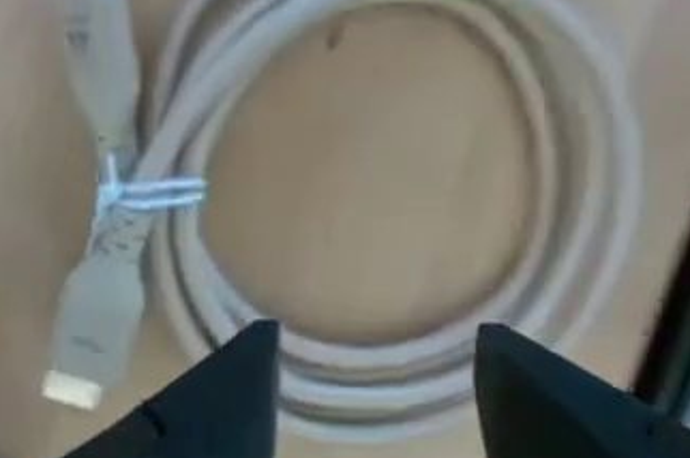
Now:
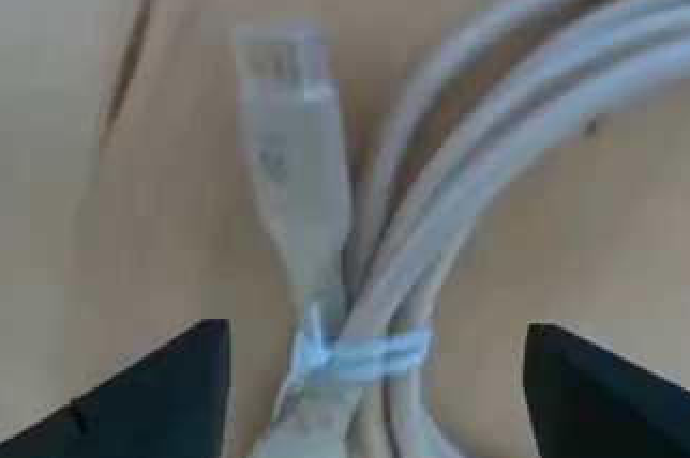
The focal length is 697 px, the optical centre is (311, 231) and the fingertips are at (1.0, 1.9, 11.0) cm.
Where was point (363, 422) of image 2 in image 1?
[153, 250]
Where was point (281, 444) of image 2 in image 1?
[86, 268]
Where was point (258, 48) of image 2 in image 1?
out of view
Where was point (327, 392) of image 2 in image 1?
[122, 223]
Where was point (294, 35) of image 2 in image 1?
out of view
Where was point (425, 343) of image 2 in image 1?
[202, 188]
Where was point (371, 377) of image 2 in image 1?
[158, 210]
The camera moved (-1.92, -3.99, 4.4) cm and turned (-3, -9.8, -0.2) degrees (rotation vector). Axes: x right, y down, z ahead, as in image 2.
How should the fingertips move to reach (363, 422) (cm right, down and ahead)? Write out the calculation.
Match in image 1: (153, 250)
Lens distortion: small
Without the rotation = (153, 250) rotated by (3, 9.8, 0.2) degrees = (275, 213)
Parallax in y = 213 - 422 = -209 px
Pixels from centre = 213 - 231 = -18 px
Depth = (focal length * move down - pixels from centre * move ahead) / parallax = (697 * (-3.99) - (-18) * 4.4) / (-209) = (-2781.03 - (-79.2)) / (-209) = -2701.83 / (-209) = 12.9 cm
Right of the camera = (x - centre x) * depth / focal length = (363 - 311) * 12.9 / 697 = 1.0 cm
Down from the camera = (y - centre y) * depth / focal length = (422 - 231) * 12.9 / 697 = 3.5 cm
From the fingertips = (right, down, depth) - fingertips = (1.0, 3.5, 12.9) - (1.0, 1.9, 11.0) = (0.0, 1.6, 1.9) cm
Between the fingers? no
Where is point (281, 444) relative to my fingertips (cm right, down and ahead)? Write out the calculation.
Match in image 1: (86, 268)
Lens distortion: small
Without the rotation = (86, 268) rotated by (3, 9.8, 0.2) degrees = (212, 230)
Parallax in y = 230 - 444 = -214 px
Pixels from centre = 230 - 231 = -1 px
Depth = (focal length * move down - pixels from centre * move ahead) / parallax = (697 * (-3.99) - (-1) * 4.4) / (-214) = (-2781.03 - (-4.4)) / (-214) = -2776.63 / (-214) = 13.0 cm
Right of the camera = (x - centre x) * depth / focal length = (281 - 311) * 13.0 / 697 = -0.6 cm
Down from the camera = (y - centre y) * depth / focal length = (444 - 231) * 13.0 / 697 = 4.0 cm
From the fingertips = (right, down, depth) - fingertips = (-0.6, 4.0, 13.0) - (1.0, 1.9, 11.0) = (-1.6, 2.1, 2.0) cm
Between the fingers? no
